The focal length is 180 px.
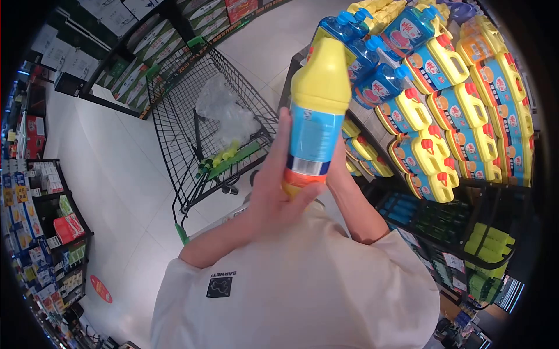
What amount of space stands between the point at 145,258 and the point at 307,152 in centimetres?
230.5

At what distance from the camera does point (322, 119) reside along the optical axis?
0.584 ft

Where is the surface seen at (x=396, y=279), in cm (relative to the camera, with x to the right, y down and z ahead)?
(17.2, 13.9, 17.2)

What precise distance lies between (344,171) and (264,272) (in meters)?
0.206

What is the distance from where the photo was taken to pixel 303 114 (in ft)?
0.585

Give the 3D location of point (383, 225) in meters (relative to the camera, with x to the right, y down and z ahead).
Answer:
(0.234, 0.098, 0.316)

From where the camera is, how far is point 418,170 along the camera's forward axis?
494 millimetres

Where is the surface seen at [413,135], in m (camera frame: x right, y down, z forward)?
(0.513, -0.159, 0.487)

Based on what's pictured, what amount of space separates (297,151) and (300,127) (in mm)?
30

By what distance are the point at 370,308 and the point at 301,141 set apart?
217 millimetres

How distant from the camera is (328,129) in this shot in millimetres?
182

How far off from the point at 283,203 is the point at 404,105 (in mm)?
521

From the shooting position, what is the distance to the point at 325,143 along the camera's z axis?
0.192m

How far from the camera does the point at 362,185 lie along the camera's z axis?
1.180 meters

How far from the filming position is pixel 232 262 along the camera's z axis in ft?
0.791

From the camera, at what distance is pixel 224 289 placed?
19.3 centimetres

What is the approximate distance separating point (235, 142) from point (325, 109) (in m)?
0.777

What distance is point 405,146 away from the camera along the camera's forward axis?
0.489m
